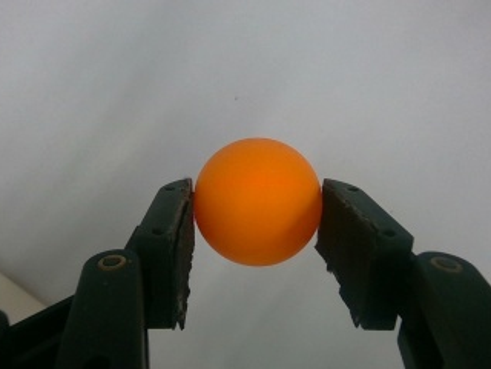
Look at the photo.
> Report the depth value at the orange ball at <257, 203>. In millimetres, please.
The depth of the orange ball at <257, 203> is 81 millimetres.
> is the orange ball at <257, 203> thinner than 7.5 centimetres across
yep
